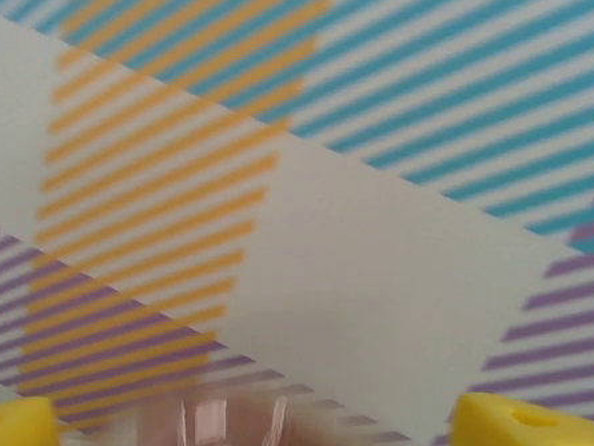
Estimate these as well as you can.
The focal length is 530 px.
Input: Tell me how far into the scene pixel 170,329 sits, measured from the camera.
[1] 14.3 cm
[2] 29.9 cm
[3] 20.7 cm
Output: [3] 20.7 cm
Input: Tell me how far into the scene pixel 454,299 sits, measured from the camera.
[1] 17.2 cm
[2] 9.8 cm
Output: [1] 17.2 cm
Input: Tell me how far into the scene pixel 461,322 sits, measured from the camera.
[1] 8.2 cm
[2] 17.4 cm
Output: [2] 17.4 cm
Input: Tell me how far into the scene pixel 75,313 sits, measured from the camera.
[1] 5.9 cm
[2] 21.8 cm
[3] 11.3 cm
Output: [2] 21.8 cm
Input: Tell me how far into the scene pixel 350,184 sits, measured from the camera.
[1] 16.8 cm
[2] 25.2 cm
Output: [1] 16.8 cm
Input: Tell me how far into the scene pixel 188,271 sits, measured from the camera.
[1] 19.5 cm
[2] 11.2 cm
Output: [1] 19.5 cm
